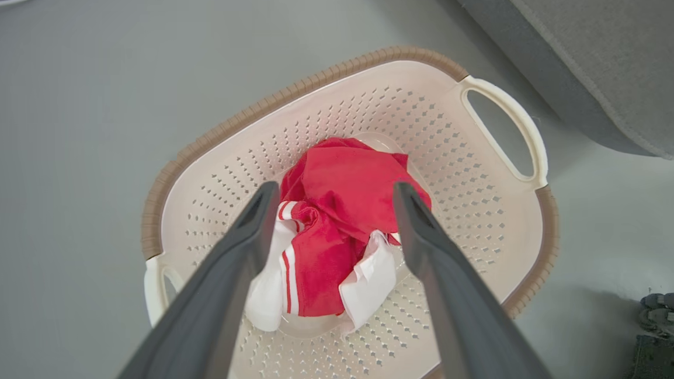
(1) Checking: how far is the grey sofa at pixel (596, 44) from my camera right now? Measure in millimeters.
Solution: 317 mm
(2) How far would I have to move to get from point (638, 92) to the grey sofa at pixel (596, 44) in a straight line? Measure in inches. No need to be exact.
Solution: 3 in
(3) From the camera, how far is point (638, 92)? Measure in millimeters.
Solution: 311 mm
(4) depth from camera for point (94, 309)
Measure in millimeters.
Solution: 263 mm
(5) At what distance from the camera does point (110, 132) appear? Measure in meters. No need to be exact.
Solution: 0.30 m
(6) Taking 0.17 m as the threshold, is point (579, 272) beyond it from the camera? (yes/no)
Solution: yes
